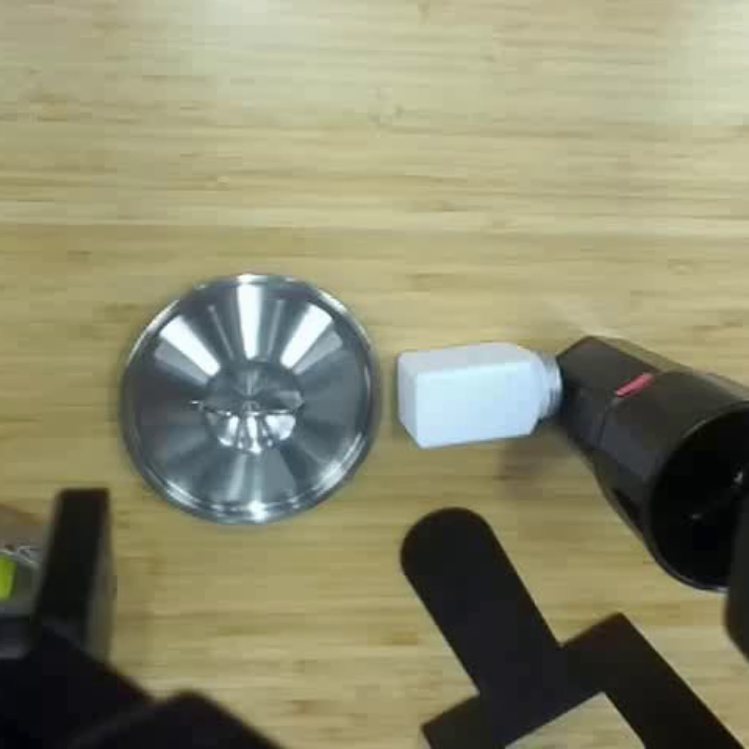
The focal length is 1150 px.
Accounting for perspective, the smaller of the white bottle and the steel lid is the white bottle.
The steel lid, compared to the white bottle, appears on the left side in the image.
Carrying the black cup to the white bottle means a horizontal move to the left in the frame.
